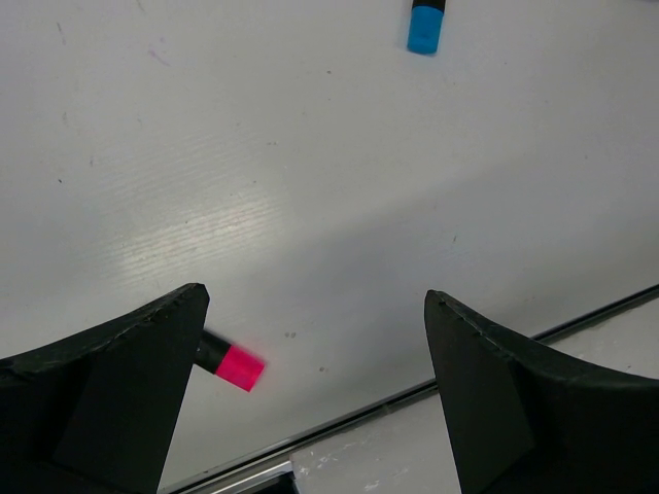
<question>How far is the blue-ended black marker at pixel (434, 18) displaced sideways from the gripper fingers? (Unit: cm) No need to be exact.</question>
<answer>right by 9 cm</answer>
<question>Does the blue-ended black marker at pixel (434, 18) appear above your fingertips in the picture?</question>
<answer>yes</answer>
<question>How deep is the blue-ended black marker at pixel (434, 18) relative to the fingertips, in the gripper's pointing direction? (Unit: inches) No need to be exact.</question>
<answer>about 11 in</answer>
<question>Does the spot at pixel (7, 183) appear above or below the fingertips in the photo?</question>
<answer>above</answer>
